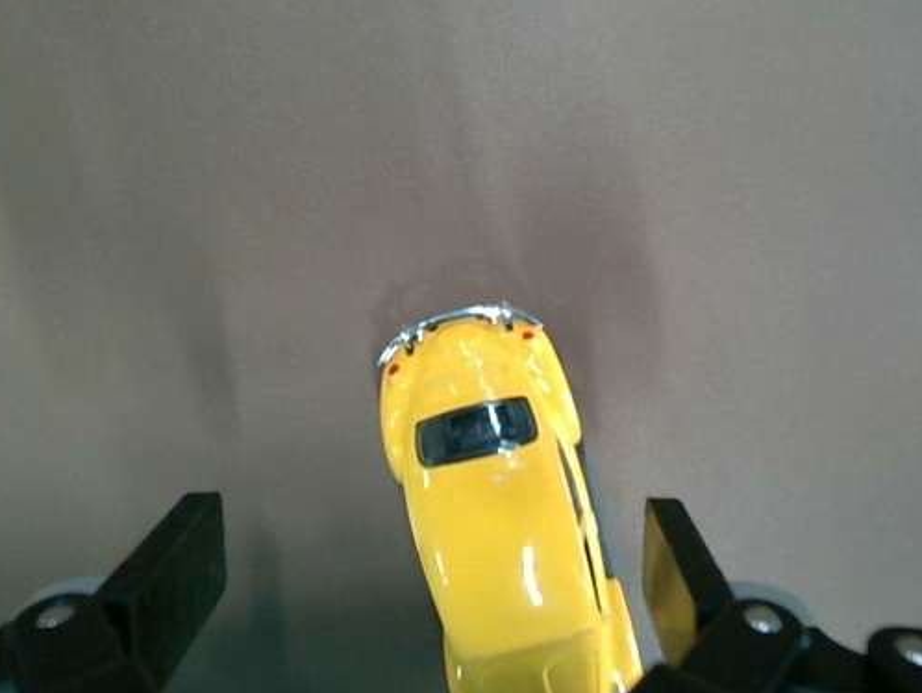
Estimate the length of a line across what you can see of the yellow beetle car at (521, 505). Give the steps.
Real span ≈ 4.0 cm
Opposite edges: (414, 534), (588, 488)
Span in the image = √((588 - 414)² + (534 - 488)²) = 180 px
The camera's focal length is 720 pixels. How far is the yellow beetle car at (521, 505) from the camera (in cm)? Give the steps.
Depth = focal length · real span / span in the image = 720 · 4.0 / 180 = 16.0 cm
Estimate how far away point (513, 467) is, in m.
0.154
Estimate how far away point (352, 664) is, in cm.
19.1
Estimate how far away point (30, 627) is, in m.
0.101
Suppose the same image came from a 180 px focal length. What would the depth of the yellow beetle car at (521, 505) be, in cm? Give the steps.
Depth = focal length · real span / span in the image = 180 · 4.0 / 180 = 4.0 cm
